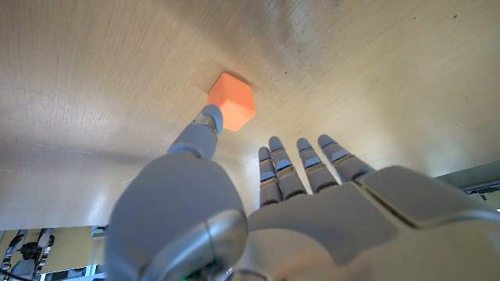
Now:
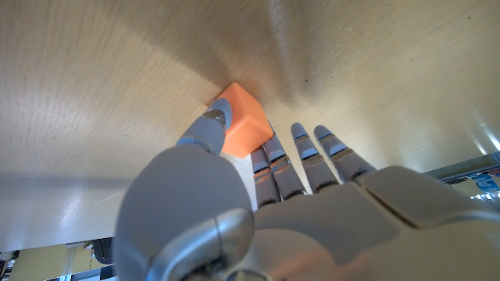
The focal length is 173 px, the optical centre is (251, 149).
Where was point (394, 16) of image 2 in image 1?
[345, 20]
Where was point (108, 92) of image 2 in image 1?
[138, 82]
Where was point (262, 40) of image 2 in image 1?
[244, 42]
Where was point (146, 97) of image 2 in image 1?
[164, 86]
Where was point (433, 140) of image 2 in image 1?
[435, 135]
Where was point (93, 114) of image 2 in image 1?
[127, 99]
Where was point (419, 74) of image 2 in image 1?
[388, 66]
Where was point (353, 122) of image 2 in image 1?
[339, 111]
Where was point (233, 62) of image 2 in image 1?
[225, 59]
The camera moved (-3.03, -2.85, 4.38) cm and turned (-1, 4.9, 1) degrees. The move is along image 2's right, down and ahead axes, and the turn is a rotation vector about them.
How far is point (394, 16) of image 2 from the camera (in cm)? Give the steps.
Match in image 1: (345, 20)
Lens distortion: small, but non-square pixels can throw off triangulation
Depth ≈ 12.6 cm
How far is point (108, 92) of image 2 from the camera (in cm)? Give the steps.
Match in image 1: (138, 82)
Lens distortion: small, but non-square pixels can throw off triangulation
Depth ≈ 13.7 cm
